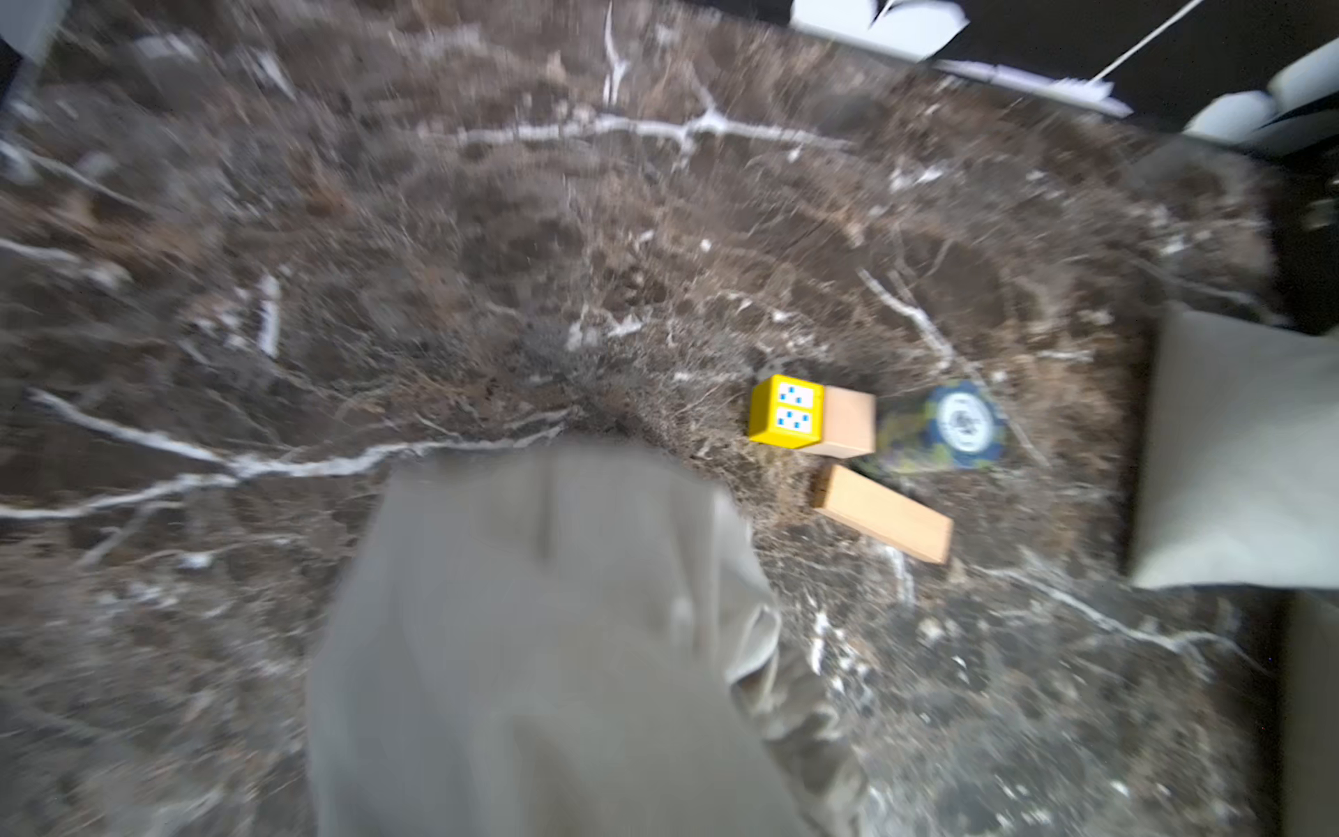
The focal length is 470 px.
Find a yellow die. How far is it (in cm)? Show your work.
Pixel: (788, 399)
Edge pixels: (750, 408), (822, 415)
Apparent span = sqrt((822 - 750)**2 + (415 - 408)**2) = 72 px
Actual span ~ 3.7 cm
Distance = focal length * actual span / apparent span = 470 * 3.7 / 72 = 24.2 cm
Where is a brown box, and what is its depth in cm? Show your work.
Pixel: (853, 498)
Edge pixels: (819, 483), (948, 546)
Apparent span = sqrt((948 - 819)**2 + (546 - 483)**2) = 144 px
Actual span ~ 8.1 cm
Distance = focal length * actual span / apparent span = 470 * 8.1 / 144 = 26.4 cm
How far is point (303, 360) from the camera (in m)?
0.230
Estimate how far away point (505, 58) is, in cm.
29.0
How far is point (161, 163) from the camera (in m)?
0.237
